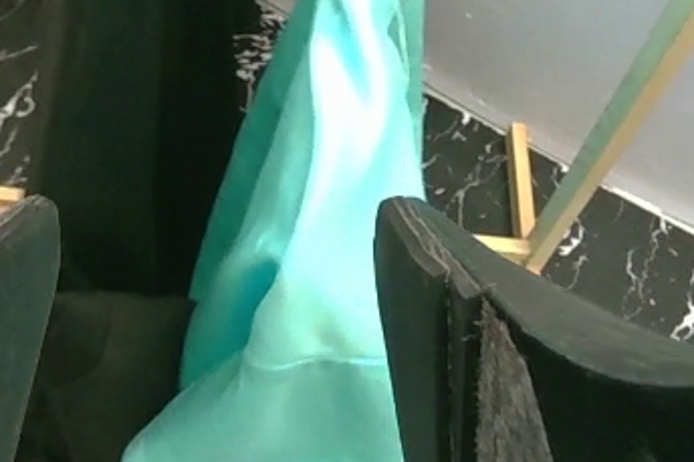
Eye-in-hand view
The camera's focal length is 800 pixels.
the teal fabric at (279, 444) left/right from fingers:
right by 1.5 centimetres
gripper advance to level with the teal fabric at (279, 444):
0.6 centimetres
